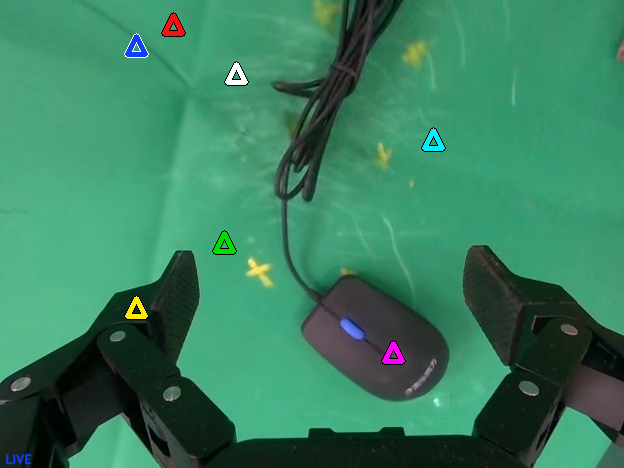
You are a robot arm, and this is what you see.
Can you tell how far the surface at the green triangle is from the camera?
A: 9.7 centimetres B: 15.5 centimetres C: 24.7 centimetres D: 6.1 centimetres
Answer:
C: 24.7 centimetres
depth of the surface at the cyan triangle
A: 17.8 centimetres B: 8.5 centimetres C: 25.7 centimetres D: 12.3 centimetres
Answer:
C: 25.7 centimetres
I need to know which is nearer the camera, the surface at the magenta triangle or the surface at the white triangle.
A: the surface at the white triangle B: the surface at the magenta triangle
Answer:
A: the surface at the white triangle
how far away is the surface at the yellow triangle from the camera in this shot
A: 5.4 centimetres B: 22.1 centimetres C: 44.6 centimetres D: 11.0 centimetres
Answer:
D: 11.0 centimetres
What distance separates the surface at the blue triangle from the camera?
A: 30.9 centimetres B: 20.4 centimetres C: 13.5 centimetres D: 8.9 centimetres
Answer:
B: 20.4 centimetres
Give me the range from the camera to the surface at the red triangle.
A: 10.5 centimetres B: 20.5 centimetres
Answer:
B: 20.5 centimetres
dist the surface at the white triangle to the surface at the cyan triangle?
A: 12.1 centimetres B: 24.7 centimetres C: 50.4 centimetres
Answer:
A: 12.1 centimetres
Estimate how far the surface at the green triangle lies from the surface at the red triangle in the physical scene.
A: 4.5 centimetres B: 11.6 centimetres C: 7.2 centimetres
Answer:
B: 11.6 centimetres
